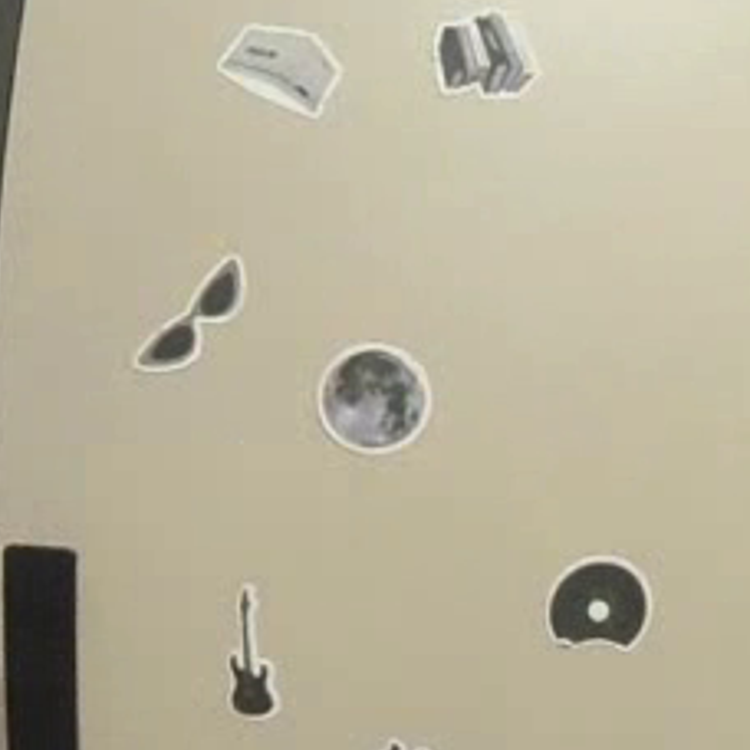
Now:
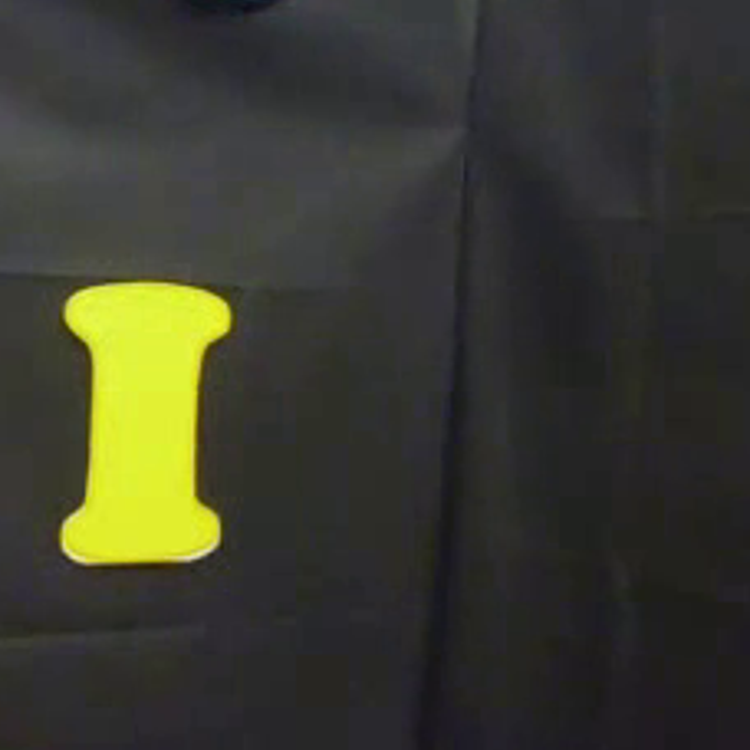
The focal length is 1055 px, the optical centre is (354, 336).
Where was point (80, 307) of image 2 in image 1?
hidden
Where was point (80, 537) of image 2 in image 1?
hidden
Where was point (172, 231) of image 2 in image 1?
out of view
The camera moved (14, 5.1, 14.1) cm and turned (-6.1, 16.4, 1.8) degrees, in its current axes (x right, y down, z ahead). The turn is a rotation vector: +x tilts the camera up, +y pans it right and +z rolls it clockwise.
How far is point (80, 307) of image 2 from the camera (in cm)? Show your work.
Match in image 1: hidden, so can't triangulate
Estimated depth ≈ 101.2 cm
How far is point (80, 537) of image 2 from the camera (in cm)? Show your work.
Match in image 1: hidden, so can't triangulate
Estimated depth ≈ 101.5 cm
